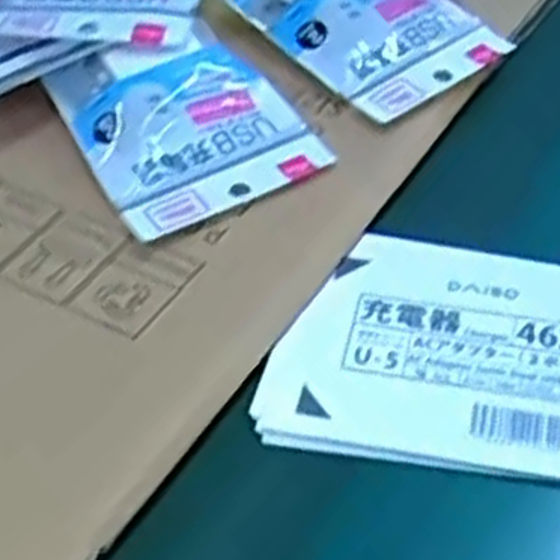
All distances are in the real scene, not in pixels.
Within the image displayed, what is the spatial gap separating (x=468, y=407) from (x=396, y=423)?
1.14 inches

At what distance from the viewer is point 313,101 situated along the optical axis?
1.667ft

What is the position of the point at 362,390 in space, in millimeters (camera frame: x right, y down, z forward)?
(32, 43, 401)

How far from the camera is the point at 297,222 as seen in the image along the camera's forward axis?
505mm

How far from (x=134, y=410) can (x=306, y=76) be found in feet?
0.61

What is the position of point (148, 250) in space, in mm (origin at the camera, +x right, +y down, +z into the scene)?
(-56, -13, 445)

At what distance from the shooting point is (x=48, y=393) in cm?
52.1

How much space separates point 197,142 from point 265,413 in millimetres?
140

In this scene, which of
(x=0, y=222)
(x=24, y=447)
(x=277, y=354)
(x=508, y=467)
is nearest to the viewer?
(x=508, y=467)

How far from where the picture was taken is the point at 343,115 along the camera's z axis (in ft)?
1.62

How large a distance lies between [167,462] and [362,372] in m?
0.08

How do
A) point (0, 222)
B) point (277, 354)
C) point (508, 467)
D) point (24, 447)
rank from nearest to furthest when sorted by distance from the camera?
point (508, 467)
point (277, 354)
point (0, 222)
point (24, 447)

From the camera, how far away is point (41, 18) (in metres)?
0.50

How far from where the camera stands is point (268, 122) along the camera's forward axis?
483 mm

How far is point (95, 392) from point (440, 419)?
0.658 ft

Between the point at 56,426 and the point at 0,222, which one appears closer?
the point at 0,222

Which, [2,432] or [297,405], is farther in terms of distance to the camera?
[2,432]

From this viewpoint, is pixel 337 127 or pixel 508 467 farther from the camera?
pixel 337 127

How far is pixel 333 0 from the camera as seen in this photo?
52.2 centimetres

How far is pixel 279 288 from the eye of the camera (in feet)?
1.68

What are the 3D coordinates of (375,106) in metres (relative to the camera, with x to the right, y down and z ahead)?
(0.046, -0.083, 0.486)

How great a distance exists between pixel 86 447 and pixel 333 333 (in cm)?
16.3

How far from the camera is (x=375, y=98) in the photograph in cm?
49.0
